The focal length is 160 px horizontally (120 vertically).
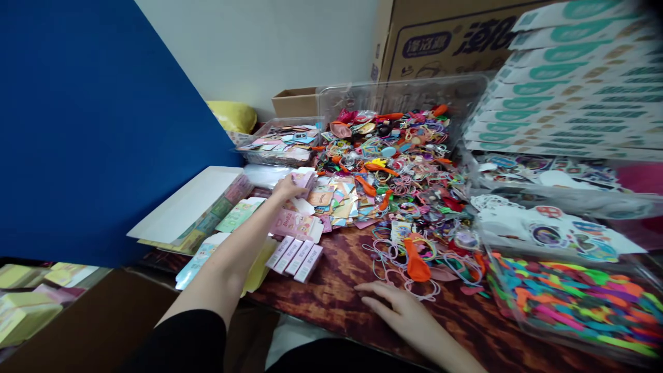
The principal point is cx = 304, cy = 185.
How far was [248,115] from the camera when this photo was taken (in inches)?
40.30

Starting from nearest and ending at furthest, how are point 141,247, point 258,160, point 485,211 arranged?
1. point 485,211
2. point 141,247
3. point 258,160

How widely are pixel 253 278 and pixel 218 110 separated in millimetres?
1051

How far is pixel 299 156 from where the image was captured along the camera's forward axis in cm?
64.4

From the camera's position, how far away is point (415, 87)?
1.778 ft

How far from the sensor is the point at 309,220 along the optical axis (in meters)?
0.426

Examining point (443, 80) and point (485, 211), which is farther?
point (443, 80)

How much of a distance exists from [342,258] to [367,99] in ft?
2.361

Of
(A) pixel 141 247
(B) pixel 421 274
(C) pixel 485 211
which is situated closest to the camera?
(B) pixel 421 274

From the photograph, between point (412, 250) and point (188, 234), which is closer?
point (412, 250)

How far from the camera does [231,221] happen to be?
45.7cm

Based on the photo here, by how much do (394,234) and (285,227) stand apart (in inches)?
10.90

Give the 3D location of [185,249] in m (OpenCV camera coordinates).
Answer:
(-0.284, 0.204, 0.390)

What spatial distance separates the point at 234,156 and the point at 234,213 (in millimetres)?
353

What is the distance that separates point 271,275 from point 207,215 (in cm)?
26.0

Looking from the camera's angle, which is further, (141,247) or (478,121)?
(141,247)

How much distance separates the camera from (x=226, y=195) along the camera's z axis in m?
0.504

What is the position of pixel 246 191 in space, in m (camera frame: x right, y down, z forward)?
(-0.208, 0.029, 0.589)

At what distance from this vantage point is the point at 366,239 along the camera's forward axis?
0.419 m

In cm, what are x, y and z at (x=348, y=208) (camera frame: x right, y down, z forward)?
(11.9, 8.3, 43.8)

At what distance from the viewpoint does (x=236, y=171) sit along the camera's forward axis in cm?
54.5

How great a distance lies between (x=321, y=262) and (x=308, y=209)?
17.0 cm

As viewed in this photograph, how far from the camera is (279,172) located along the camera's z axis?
69.3 centimetres
